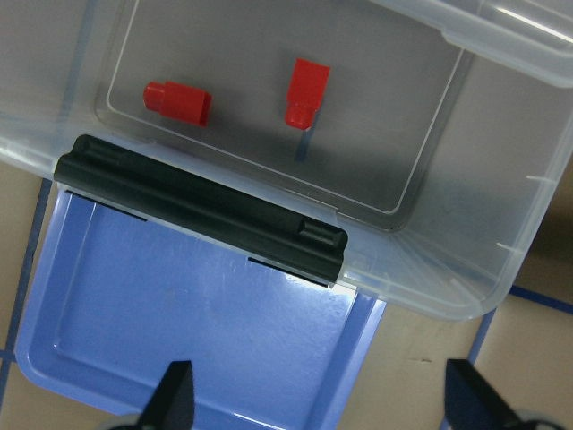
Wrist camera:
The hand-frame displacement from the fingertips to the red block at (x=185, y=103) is 10.5 cm to the left, 13.5 cm up and 22.4 cm forward.
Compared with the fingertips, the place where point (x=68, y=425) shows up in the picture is lower.
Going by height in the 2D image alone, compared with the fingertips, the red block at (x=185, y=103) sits higher.
